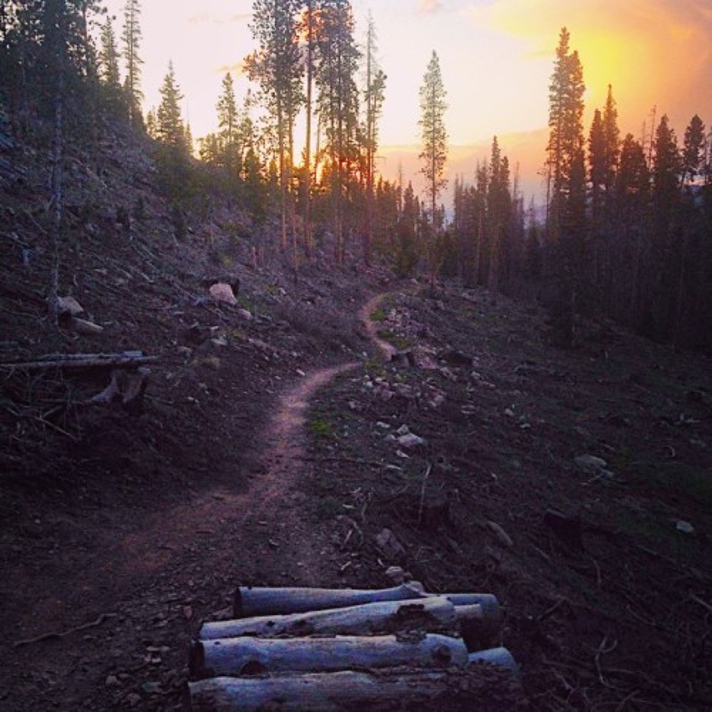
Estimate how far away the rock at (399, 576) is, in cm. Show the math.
Edge pixels: (387, 568), (406, 582)
True size ≈ 28.8 cm
Size in pixels = √((406 − 387)² + (582 − 568)²) = 24 px
Focal length ≈ 520 px
Distance from the camera = focal length × true size / size in pixels = 520 × 28.8 / 24 = 624.0 cm
